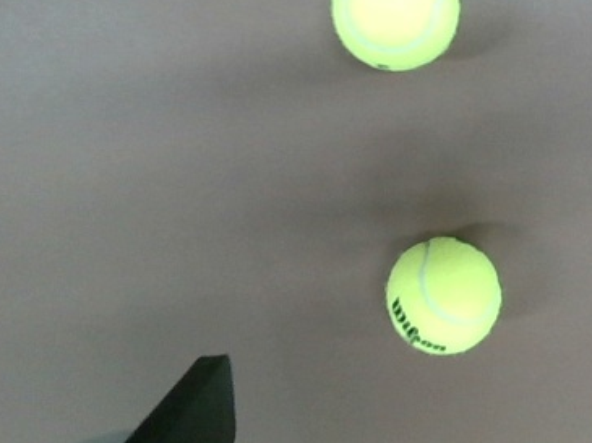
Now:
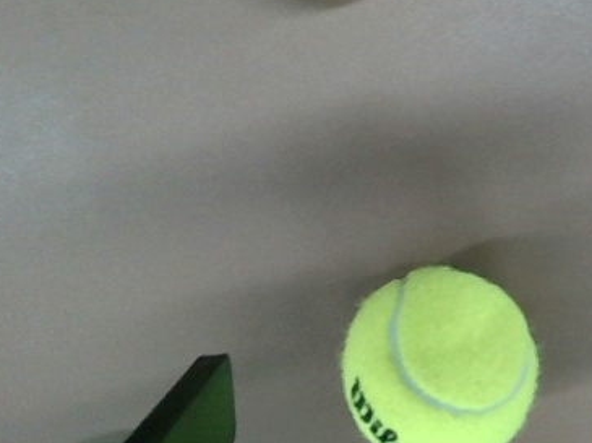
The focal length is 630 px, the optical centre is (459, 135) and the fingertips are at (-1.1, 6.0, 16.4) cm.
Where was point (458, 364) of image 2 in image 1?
[456, 296]
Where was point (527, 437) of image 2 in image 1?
[490, 341]
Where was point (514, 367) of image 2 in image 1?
[488, 301]
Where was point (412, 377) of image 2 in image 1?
[430, 301]
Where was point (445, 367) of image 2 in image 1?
[449, 298]
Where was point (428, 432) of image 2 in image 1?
[436, 331]
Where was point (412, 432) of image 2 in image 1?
[427, 330]
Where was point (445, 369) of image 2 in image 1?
[449, 299]
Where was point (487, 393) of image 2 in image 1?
[471, 314]
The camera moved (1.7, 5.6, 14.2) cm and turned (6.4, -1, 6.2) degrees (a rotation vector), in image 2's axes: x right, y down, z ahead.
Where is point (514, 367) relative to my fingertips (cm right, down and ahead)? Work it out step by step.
In image 1: (488, 301)
Lens distortion: small
With the camera's turn undone = (488, 301) rotated by (-6.4, 1, -6.2) degrees = (523, 374)
Disparity in x = 523 - 514 = 9 px, too small to triangulate
Estimated depth ≈ 20.3 cm
Right of the camera = (x - centre x) · depth / focal length = (514 - 459) · 20.3 / 630 = 1.8 cm
Down from the camera = (y - centre y) · depth / focal length = (367 - 135) · 20.3 / 630 = 7.5 cm
Offset = (right, down, depth) - fingertips = (1.8, 7.5, 20.3) - (-1.1, 6.0, 16.4) = (2.9, 1.5, 3.9) cm
Would the fingertips close on that exact spot? no
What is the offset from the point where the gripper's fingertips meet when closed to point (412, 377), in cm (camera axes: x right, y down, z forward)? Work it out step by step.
In image 1: (430, 301)
Lens distortion: small
With the camera's turn undone = (430, 301) rotated by (-6.4, 1, -6.2) degrees = (463, 380)
Disparity in x = 463 - 412 = 51 px
Pixels from centre = 463 - 459 = 4 px
Depth = (focal length · move right - pixels from centre · move ahead) / disparity = (630 · 1.7 - 4 · 14.2) / 51 = (1071 - 56.8) / 51 = 1014.2 / 51 = 19.9 cm
Right of the camera = (x - centre x) · depth / focal length = (412 - 459) · 19.9 / 630 = -1.5 cm
Down from the camera = (y - centre y) · depth / focal length = (377 - 135) · 19.9 / 630 = 7.6 cm
Offset = (right, down, depth) - fingertips = (-1.5, 7.6, 19.9) - (-1.1, 6.0, 16.4) = (-0.4, 1.6, 3.5) cm
Would the fingertips close on that exact spot? no
